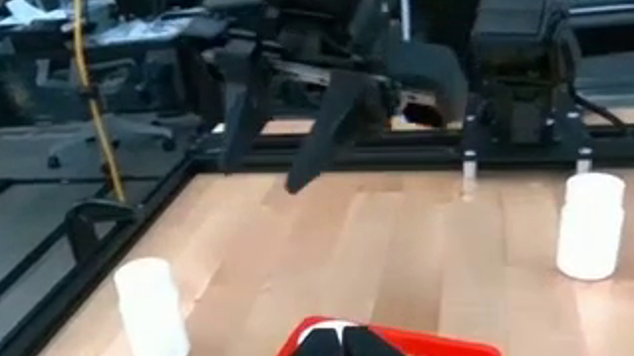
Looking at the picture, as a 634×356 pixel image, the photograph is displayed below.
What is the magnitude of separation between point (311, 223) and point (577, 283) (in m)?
0.24

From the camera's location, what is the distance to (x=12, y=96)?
3.55 metres

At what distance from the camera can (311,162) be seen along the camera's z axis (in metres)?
0.39

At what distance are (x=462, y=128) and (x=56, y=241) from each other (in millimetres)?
2198

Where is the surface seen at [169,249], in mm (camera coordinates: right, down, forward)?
(-141, 68, 600)

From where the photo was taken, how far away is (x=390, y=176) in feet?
2.34

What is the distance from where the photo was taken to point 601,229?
479 millimetres

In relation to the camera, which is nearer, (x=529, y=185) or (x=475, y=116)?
(x=529, y=185)

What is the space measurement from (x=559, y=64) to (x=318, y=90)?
314mm

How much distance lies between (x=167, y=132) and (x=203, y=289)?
2957 millimetres

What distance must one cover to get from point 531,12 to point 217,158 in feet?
1.22

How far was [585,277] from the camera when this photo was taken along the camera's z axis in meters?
0.49

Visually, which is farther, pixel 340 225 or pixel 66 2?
pixel 66 2

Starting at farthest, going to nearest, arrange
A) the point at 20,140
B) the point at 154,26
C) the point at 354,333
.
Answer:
the point at 20,140 > the point at 154,26 > the point at 354,333

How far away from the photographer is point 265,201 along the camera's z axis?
2.240 ft

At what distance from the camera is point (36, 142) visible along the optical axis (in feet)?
11.75

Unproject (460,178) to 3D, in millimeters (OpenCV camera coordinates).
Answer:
(147, 2, 690)

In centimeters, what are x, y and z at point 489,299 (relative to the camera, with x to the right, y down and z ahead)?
(12.8, 9.1, 48.5)

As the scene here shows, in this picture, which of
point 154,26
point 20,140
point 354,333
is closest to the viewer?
point 354,333

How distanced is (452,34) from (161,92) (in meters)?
2.64

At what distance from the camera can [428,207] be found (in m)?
0.63

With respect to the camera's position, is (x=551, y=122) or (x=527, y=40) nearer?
(x=527, y=40)

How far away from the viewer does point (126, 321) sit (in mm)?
431
